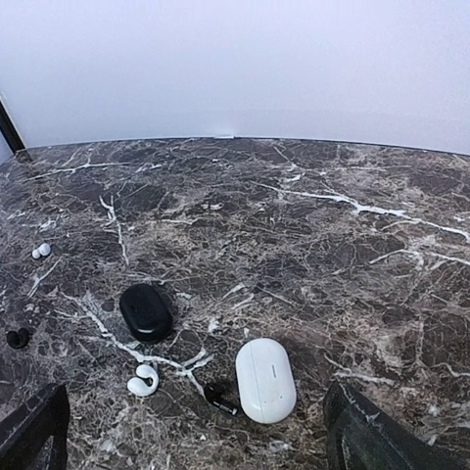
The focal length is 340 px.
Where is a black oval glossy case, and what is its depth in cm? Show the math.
Location: (146, 311)
Edges: (127, 323), (164, 303)
Size in the image = √((164 - 127)² + (323 - 303)²) = 42 px
True size ≈ 3.8 cm
Depth = focal length · true size / size in the image = 340 · 3.8 / 42 = 30.8 cm
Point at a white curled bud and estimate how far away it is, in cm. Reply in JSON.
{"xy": [143, 382], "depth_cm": 25.1}
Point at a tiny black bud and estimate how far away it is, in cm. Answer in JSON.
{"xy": [219, 399], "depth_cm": 23.4}
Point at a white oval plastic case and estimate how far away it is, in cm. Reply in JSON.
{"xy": [265, 380], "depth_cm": 21.5}
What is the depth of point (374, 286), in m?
0.269
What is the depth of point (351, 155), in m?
0.417
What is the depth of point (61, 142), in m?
0.758
